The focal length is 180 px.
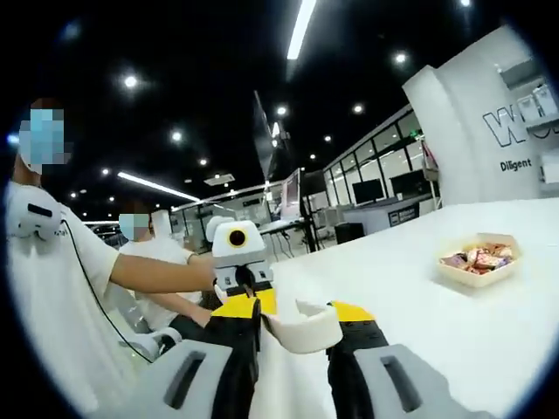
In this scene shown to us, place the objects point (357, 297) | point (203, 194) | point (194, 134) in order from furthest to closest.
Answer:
1. point (203, 194)
2. point (194, 134)
3. point (357, 297)

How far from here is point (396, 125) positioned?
122.02 inches

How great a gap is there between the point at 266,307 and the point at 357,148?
526.6 centimetres

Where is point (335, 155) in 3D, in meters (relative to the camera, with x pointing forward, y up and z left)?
(4.878, 1.776, -1.291)

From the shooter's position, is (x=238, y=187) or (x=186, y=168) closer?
(x=186, y=168)

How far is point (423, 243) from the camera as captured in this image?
17.06 inches

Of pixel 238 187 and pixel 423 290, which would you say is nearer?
pixel 423 290

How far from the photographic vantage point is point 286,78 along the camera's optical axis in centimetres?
204.5

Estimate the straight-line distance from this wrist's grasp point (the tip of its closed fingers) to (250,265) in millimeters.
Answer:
143

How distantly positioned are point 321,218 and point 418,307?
4.49 metres

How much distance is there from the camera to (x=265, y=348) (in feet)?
0.68

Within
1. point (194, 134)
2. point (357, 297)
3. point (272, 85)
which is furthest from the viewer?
point (194, 134)

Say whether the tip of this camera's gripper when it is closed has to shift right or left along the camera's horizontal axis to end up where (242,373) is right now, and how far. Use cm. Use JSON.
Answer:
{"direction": "left", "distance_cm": 2.8}

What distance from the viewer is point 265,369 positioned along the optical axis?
16.4cm

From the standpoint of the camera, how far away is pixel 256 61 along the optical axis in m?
1.61

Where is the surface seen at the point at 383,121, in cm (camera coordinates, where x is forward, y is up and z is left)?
(340.7, 221.8, -212.1)

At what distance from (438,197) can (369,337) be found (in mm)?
2868

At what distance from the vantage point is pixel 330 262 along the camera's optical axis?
53.5cm

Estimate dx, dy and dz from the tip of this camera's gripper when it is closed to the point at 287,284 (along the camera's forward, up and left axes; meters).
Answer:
(0.316, -0.108, 0.016)

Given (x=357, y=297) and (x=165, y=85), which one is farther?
(x=165, y=85)

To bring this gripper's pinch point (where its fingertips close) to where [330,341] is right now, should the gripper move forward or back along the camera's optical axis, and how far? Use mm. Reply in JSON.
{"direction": "back", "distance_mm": 70}

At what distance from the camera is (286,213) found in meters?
1.03

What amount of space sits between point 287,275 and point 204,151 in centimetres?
377.7

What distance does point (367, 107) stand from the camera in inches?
119.32

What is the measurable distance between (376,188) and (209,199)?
4.21m

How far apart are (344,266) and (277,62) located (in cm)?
244.7

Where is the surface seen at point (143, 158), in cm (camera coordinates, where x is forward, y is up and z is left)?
(274.2, 123.6, 297.5)
